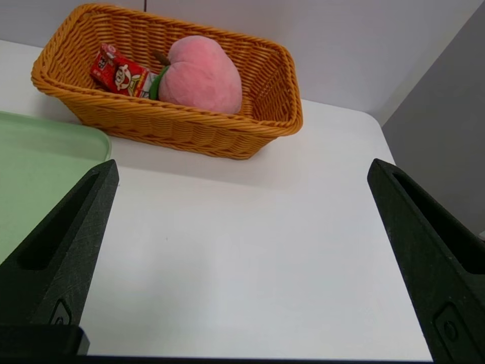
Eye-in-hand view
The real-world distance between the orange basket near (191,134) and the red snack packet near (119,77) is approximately 121 mm.
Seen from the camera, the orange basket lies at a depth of 381 mm.
